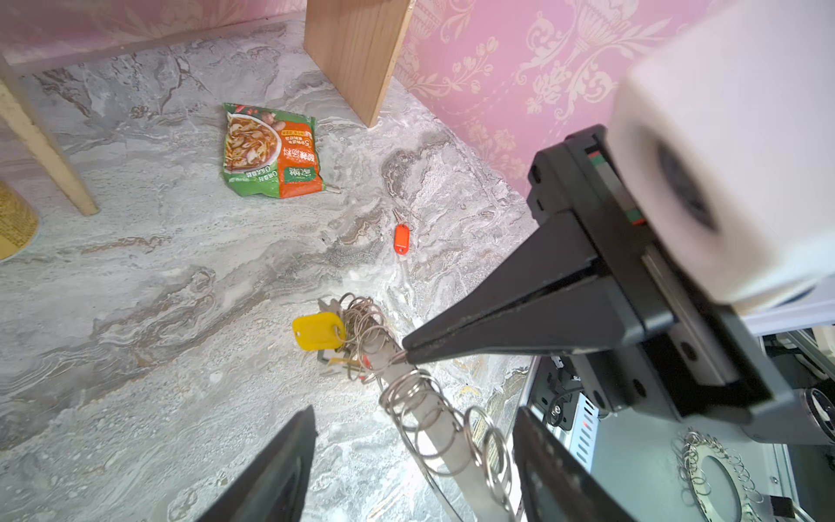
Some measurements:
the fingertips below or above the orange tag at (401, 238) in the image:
below
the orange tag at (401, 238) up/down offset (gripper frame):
90mm down
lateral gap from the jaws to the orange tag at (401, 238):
14mm left
